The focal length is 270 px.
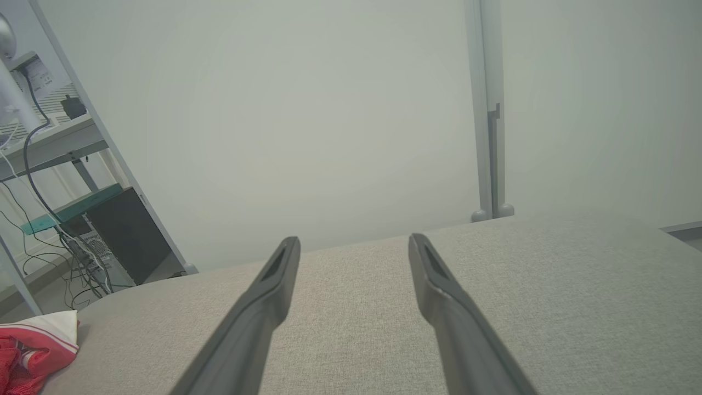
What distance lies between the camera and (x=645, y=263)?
11.54 inches

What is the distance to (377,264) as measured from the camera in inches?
16.26

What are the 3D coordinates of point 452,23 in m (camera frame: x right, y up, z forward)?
(0.214, 0.411, 0.556)

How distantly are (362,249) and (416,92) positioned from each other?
40.1 cm

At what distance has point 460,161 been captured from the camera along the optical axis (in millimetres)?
693

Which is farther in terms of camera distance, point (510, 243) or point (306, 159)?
point (306, 159)

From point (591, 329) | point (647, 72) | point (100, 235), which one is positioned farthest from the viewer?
point (100, 235)

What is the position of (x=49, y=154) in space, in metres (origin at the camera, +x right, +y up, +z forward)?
(-0.956, 0.204, 0.811)

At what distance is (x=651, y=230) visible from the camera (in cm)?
34.3

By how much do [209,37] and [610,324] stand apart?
2.704 feet

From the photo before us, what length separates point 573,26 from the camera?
1.701 feet

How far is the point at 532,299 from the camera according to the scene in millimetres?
286

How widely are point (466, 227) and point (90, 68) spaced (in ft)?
3.05

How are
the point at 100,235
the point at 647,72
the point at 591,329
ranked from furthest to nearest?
1. the point at 100,235
2. the point at 647,72
3. the point at 591,329

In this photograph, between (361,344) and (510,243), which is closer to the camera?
(361,344)

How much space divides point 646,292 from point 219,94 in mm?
823

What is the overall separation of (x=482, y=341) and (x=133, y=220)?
1.83 meters

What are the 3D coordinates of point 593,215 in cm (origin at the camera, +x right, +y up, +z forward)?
(37.5, 0.6, 40.6)

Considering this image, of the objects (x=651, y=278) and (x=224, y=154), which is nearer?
(x=651, y=278)

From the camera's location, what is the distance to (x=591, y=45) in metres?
0.53

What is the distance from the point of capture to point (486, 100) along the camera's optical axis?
623 millimetres

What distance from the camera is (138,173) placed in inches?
30.25

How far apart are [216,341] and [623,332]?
13.05 inches
